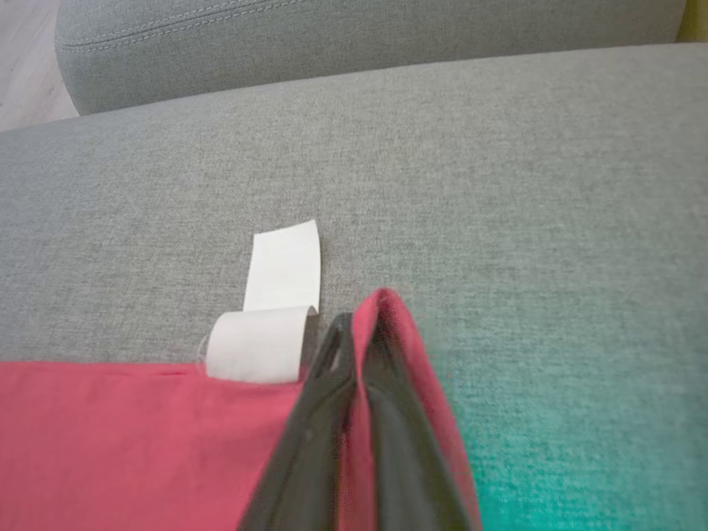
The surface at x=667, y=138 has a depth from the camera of 5.0 inches.
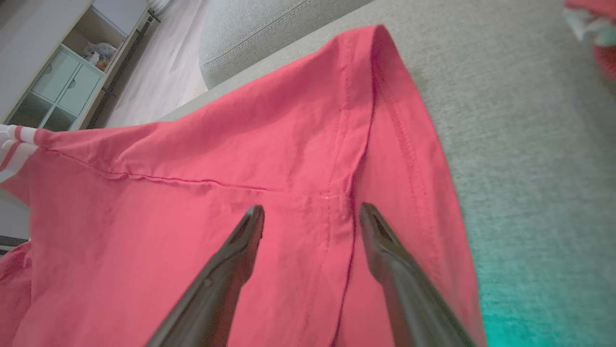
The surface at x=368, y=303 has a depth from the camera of 3.6 inches.
